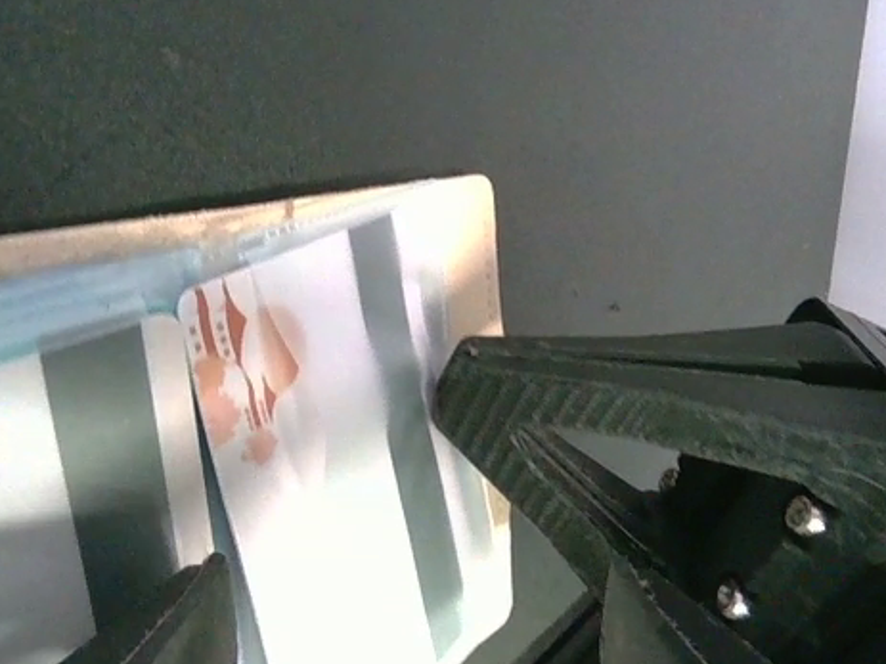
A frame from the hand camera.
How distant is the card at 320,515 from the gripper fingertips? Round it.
The card at 320,515 lies roughly 3 cm from the fingertips.
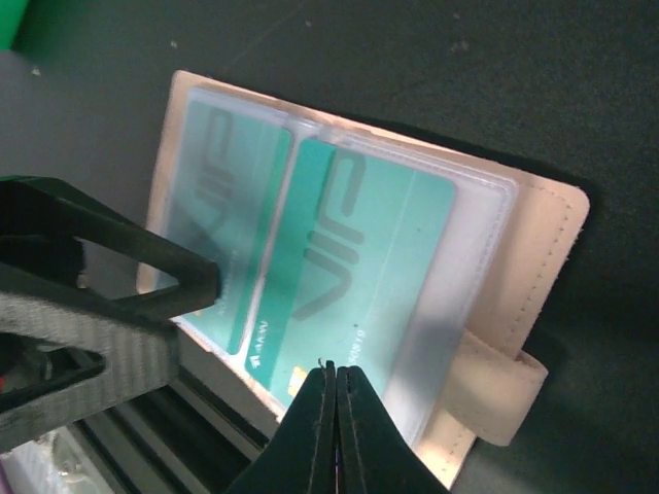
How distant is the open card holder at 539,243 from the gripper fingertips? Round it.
The open card holder at 539,243 lies roughly 6 cm from the fingertips.
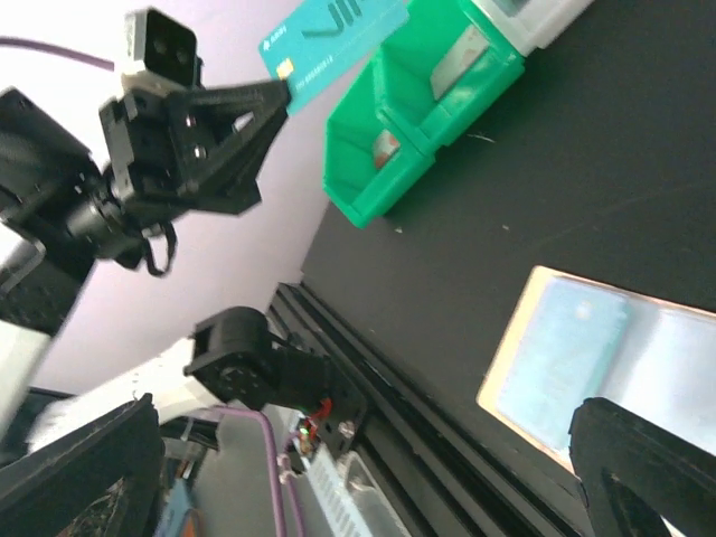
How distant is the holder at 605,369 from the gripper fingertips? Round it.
The holder at 605,369 lies roughly 19 cm from the fingertips.
